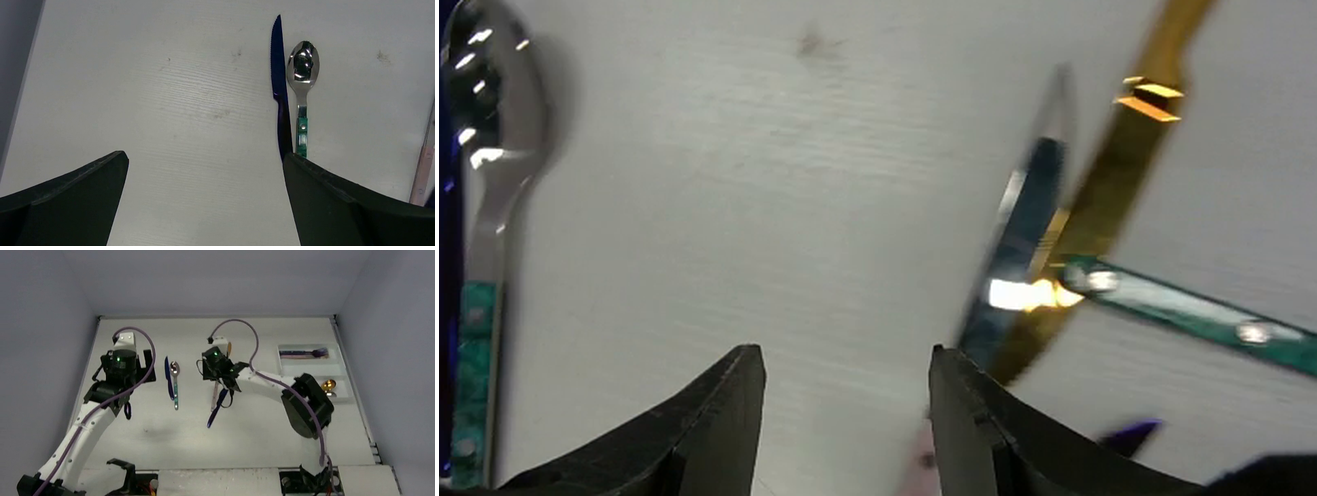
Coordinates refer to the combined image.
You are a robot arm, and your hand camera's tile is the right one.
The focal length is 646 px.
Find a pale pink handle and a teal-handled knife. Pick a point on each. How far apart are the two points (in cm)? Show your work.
Pale pink handle: pixel (1020, 242), depth ≈ 21.1 cm
Teal-handled knife: pixel (1208, 314), depth ≈ 20.1 cm
Offset in the image plane ≈ 6.2 cm
Depth offset = 21.1 − 20.1 = 1.0 cm
Total distance = √(offset in the image plane² + depth offset²) = √(6.2² + 1.0²) = 6.3 cm
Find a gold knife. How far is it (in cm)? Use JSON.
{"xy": [1159, 93], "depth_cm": 20.6}
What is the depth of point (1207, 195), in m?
0.203
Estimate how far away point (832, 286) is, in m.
0.220
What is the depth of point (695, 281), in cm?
22.7
